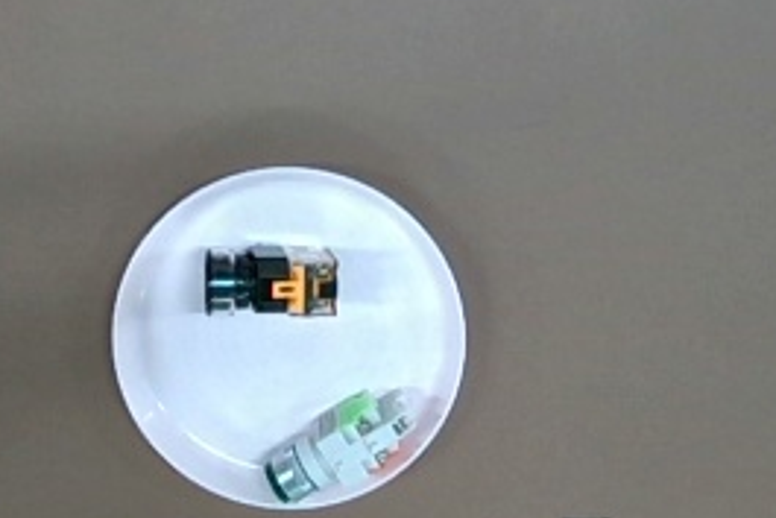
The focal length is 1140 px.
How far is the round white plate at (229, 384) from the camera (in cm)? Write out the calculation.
True span ~ 18.5 cm
Edges: (112, 338), (464, 338)
Span in pixels = 464 - 112 = 352 px
Depth = focal length * true span / span in pixels = 1140 * 18.5 / 352 = 59.9 cm
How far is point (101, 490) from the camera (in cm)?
62.2
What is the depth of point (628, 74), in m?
0.59
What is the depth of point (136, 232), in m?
0.60
